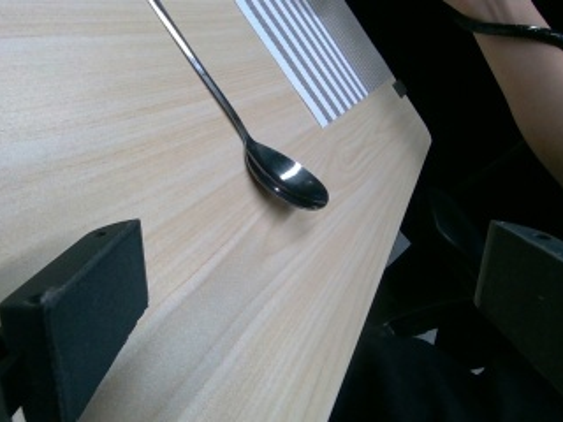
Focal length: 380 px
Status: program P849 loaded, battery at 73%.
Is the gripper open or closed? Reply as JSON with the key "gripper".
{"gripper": "open"}
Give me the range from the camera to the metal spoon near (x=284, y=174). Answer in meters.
0.197 m
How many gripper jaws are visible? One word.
Two
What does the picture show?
A shiny metal spoon lies on a light wood-grain table near a striped mat, with dark gripper jaws on either side and a person's arm at the upper right.
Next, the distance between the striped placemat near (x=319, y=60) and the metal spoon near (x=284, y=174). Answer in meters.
0.184 m
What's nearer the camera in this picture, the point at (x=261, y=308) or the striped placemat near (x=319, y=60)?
The point at (x=261, y=308)
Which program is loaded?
The loaded program is P849.
